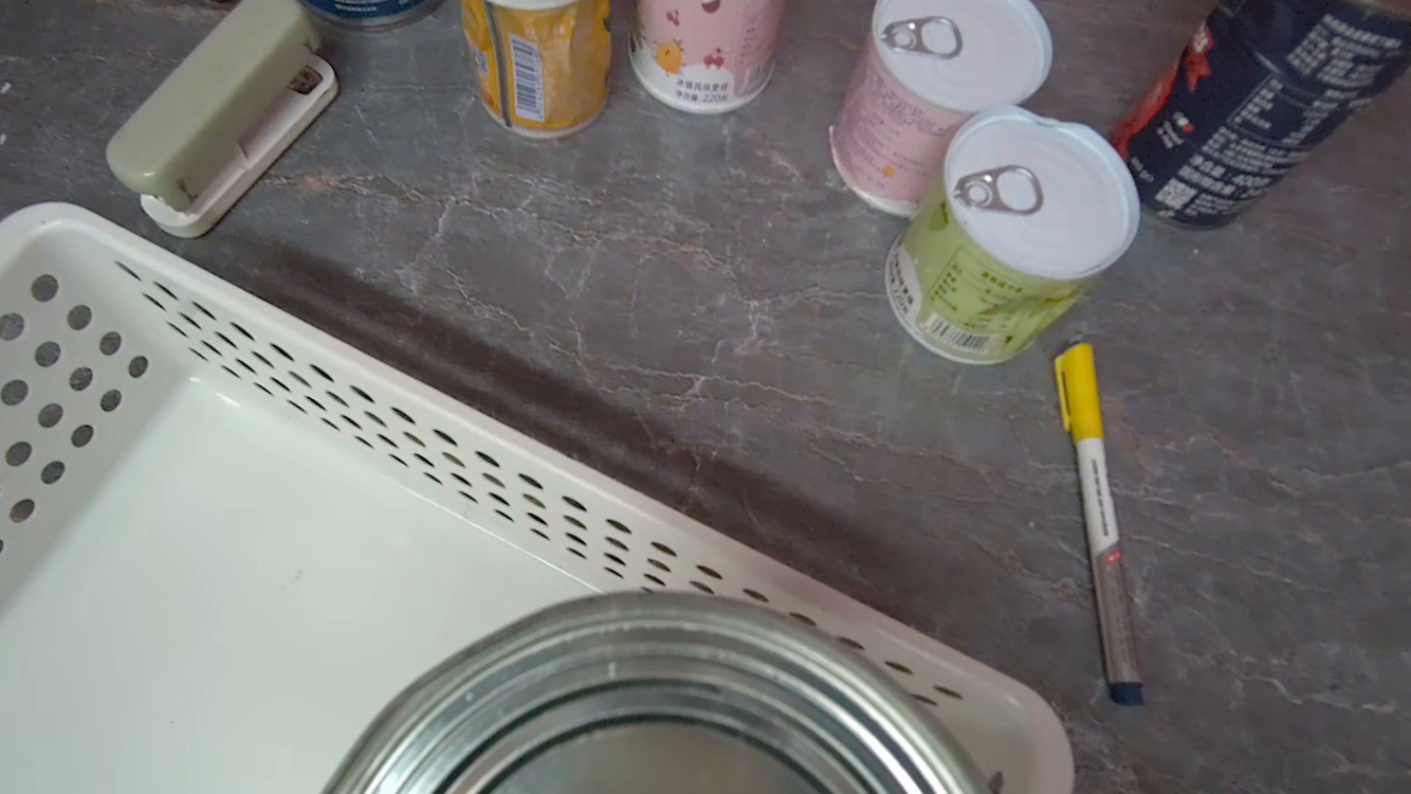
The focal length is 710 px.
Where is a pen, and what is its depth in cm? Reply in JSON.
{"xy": [1076, 365], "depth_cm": 30.8}
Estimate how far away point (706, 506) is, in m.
0.288
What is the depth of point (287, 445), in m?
0.283
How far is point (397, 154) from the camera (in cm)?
33.5
